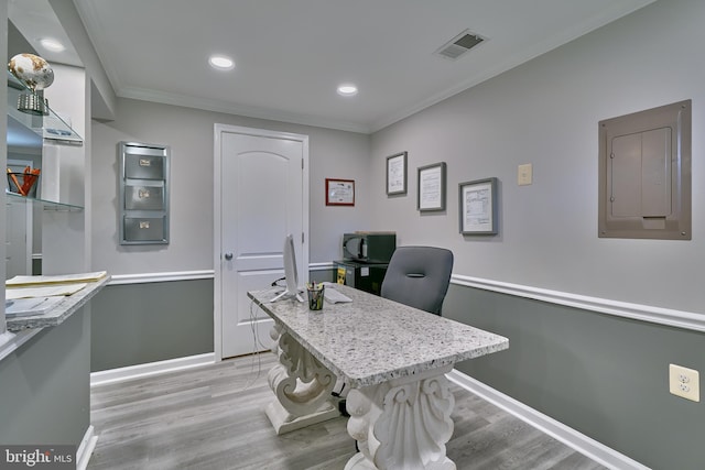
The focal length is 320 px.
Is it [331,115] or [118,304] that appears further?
[331,115]

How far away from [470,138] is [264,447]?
2.52m

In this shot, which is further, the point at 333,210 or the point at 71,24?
the point at 333,210

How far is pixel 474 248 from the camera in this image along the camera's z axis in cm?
249

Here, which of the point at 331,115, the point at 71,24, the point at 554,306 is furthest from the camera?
the point at 331,115

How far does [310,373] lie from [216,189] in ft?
6.14

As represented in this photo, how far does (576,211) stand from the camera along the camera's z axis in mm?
1866

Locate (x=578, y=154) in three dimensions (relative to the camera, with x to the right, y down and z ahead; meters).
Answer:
(1.30, -0.46, 1.86)

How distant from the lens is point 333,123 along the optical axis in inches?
137

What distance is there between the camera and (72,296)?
126cm

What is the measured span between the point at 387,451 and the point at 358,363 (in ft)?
1.35

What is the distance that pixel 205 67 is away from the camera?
2338 millimetres

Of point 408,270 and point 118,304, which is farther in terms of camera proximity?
point 118,304

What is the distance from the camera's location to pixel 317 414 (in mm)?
2074

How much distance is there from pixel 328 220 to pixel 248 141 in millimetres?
1141

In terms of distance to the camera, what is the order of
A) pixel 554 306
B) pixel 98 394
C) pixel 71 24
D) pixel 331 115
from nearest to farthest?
pixel 71 24, pixel 554 306, pixel 98 394, pixel 331 115

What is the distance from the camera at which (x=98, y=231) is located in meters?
2.59

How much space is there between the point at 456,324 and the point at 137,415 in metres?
2.16

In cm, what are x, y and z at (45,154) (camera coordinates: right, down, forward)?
(-151, -40, 159)

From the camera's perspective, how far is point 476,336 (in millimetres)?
1250

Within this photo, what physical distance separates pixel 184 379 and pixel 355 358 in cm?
229

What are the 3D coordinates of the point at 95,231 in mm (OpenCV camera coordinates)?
(-2050, -26, 2578)

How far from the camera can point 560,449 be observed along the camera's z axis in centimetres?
182
